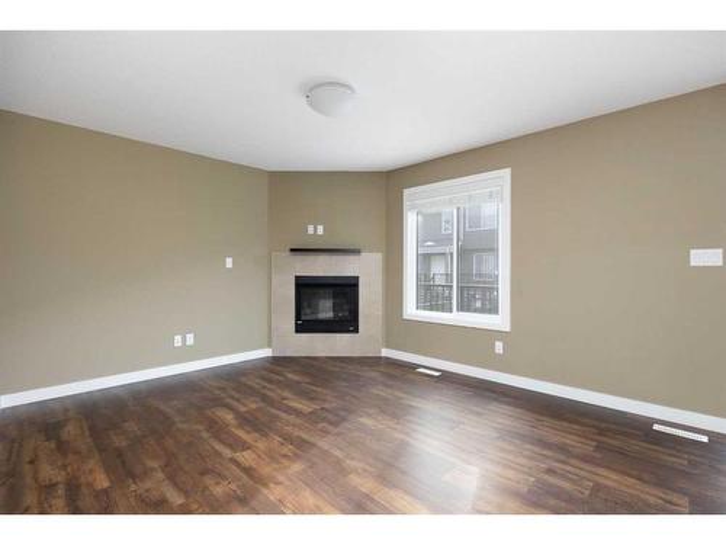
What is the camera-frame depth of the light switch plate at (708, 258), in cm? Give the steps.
Edges: (689, 257), (723, 257)
Real size across the view ≈ 25.0 cm
Size in pixels = 723 − 689 = 34 px
Focal length ≈ 340 px
Depth = focal length × real size / size in pixels = 340 × 25.0 / 34 = 250.0 cm
